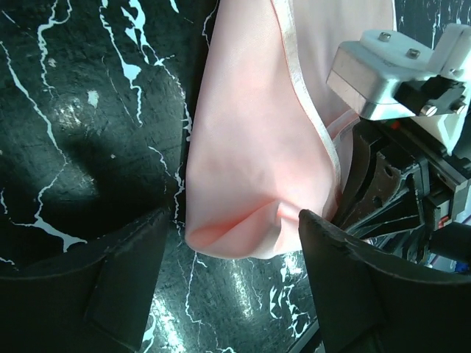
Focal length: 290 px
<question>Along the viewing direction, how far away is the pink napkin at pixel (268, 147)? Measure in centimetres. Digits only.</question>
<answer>17.4</answer>
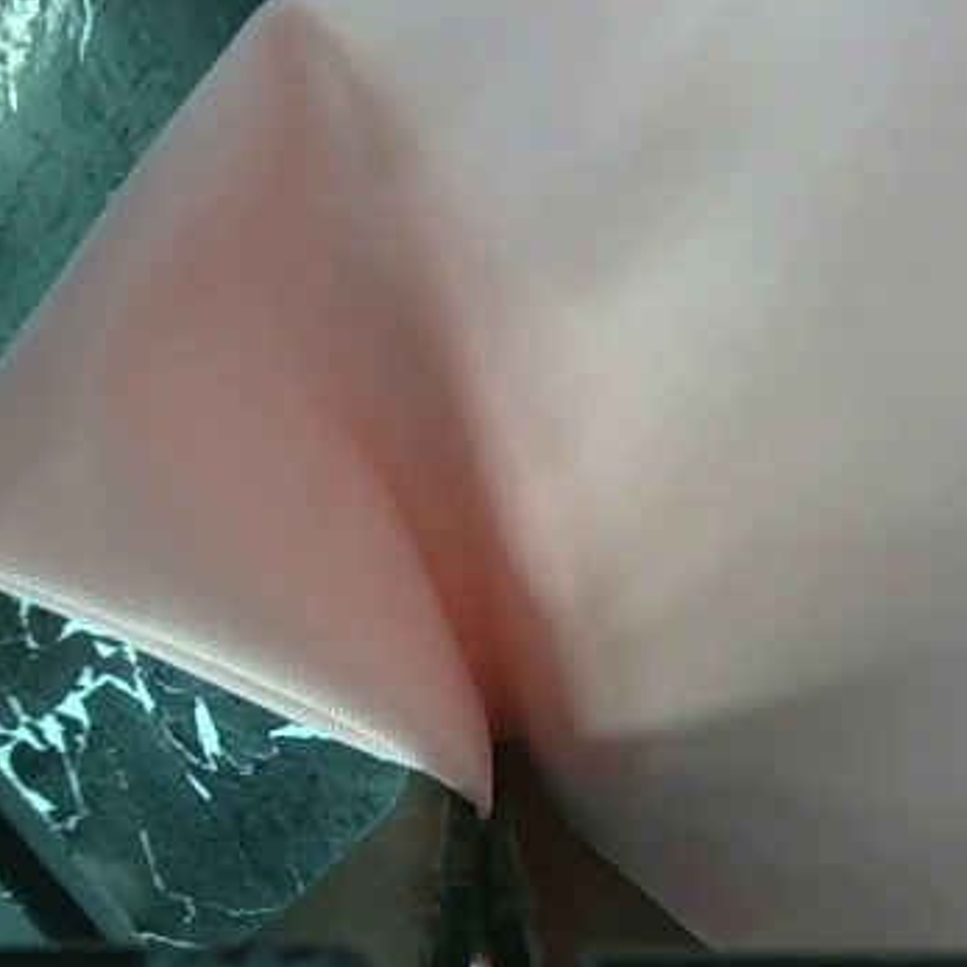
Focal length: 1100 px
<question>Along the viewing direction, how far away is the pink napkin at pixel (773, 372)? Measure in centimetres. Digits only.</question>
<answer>10.0</answer>
